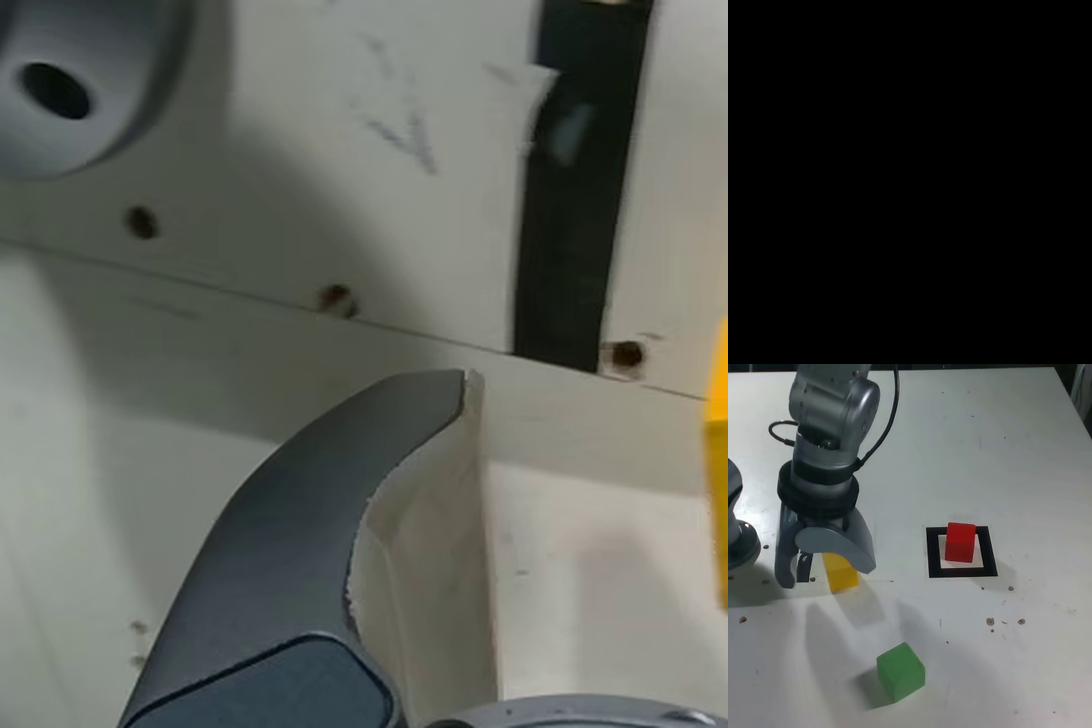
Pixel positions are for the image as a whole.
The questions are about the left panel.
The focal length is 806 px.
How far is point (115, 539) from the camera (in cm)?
25.8
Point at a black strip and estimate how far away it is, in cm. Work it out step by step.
Location: (583, 190)
Endpoints: (528, 155), (625, 167)
Size in pixels = √((625 - 528)² + (167 - 155)²) = 98 px
Real size ≈ 1.8 cm
Distance from the camera = focal length · real size / size in pixels = 806 · 1.8 / 98 = 14.8 cm
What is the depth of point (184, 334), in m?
0.200
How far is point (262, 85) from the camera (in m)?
0.158
